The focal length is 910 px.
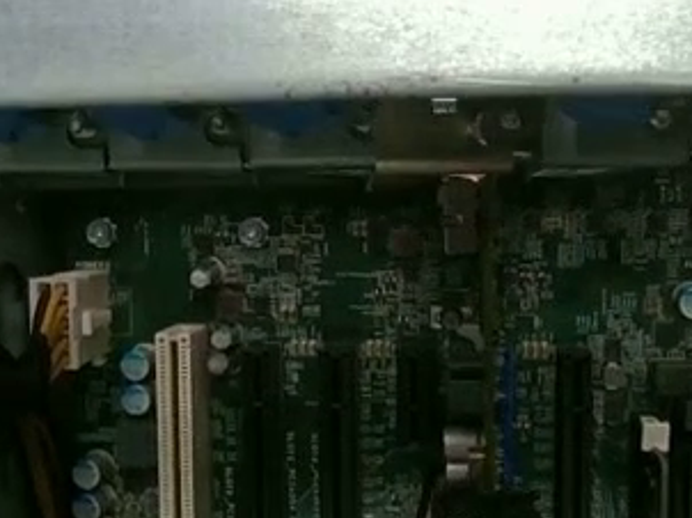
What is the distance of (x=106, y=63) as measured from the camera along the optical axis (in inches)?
3.48

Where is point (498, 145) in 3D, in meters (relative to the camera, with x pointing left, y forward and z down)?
(-0.021, 0.124, -0.016)

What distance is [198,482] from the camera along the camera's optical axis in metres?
0.241

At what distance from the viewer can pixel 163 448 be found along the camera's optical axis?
23.7 centimetres

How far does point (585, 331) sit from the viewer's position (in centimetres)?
23.0

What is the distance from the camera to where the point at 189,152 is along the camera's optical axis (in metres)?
0.131

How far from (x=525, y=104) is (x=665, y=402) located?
131 millimetres

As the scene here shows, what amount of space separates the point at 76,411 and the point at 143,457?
2.3 centimetres

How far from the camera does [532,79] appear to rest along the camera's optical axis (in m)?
0.082

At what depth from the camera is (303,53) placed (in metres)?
0.085

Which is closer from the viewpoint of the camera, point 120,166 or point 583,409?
point 120,166

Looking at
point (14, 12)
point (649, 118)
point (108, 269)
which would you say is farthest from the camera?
point (108, 269)

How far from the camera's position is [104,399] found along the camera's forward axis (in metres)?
0.252

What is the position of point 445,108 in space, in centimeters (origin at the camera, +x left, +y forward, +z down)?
(-1.4, 12.2, -2.0)

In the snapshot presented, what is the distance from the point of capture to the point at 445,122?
4.85 inches

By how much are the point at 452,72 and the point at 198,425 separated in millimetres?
174

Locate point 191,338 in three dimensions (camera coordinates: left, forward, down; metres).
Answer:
(0.039, 0.233, 0.020)

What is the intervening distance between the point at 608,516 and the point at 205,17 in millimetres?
189

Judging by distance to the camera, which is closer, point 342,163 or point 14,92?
point 14,92

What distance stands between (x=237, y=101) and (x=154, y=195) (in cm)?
16.3

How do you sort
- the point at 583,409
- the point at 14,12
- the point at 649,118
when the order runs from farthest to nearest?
the point at 583,409 → the point at 649,118 → the point at 14,12

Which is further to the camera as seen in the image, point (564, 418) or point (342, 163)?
point (564, 418)

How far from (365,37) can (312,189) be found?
0.156 meters
